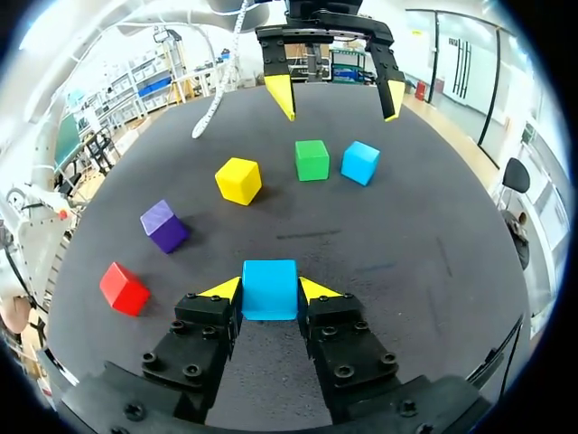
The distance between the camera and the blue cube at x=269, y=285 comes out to 9.5 centimeters.
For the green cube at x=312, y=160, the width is 3.4 centimeters.
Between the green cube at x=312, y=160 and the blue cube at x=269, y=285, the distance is 12.4 centimeters.
